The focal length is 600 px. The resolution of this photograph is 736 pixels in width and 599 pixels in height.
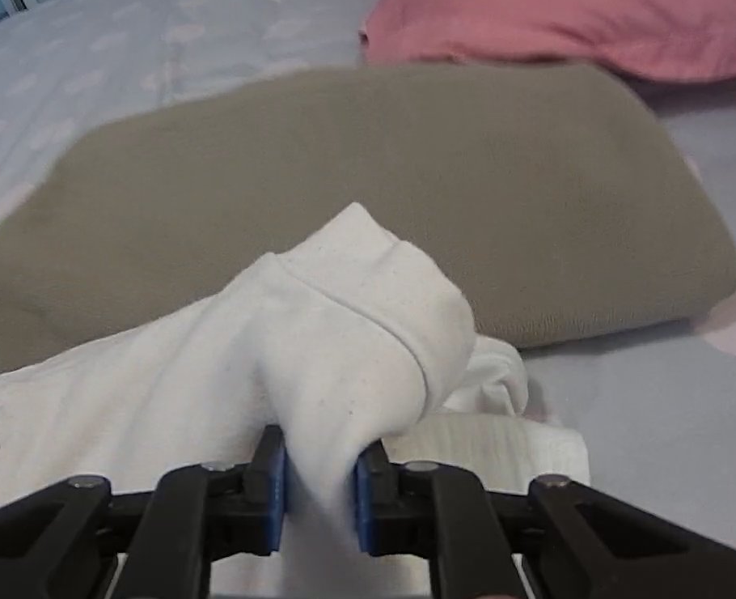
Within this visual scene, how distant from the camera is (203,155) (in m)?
0.454

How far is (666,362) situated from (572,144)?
0.157 metres

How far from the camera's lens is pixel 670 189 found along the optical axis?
1.180 ft

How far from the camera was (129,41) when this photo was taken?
903 millimetres

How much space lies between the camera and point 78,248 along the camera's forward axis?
41.8cm

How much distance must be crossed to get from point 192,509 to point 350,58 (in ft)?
2.259

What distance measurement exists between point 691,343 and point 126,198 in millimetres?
422

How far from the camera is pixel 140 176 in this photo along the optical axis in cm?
45.3

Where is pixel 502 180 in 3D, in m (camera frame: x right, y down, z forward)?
(0.089, -0.077, 0.384)

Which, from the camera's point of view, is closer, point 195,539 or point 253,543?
point 195,539

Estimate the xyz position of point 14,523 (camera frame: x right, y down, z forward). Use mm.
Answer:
(-46, 30, 66)

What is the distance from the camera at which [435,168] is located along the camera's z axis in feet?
1.316

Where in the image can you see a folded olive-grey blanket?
[374, 202]

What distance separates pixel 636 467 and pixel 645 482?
1.0 cm

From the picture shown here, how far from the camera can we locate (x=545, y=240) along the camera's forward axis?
0.361 m

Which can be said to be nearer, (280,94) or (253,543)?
(253,543)

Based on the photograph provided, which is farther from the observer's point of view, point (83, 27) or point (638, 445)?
point (83, 27)

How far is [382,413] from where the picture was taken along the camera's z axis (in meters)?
0.120

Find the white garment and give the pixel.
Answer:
[333,349]
